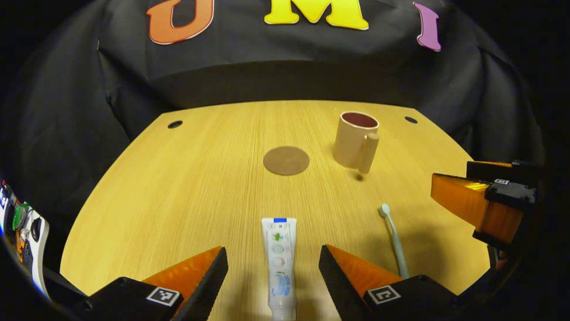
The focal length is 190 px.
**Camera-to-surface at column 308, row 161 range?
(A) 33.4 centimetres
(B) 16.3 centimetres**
A

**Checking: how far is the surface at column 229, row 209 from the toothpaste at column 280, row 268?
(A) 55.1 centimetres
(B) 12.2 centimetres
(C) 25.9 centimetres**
B

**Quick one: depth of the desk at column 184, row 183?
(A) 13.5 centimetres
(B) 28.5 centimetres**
B

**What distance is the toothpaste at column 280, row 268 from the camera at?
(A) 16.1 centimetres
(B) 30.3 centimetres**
A

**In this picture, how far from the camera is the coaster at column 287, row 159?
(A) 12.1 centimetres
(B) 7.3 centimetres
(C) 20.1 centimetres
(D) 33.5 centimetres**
D

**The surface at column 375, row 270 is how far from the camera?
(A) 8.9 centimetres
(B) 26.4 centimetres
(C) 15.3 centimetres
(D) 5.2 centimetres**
A

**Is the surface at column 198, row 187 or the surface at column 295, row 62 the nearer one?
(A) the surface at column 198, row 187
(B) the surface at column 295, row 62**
A

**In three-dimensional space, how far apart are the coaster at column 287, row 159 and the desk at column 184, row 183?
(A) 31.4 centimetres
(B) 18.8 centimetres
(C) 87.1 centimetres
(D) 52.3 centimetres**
B

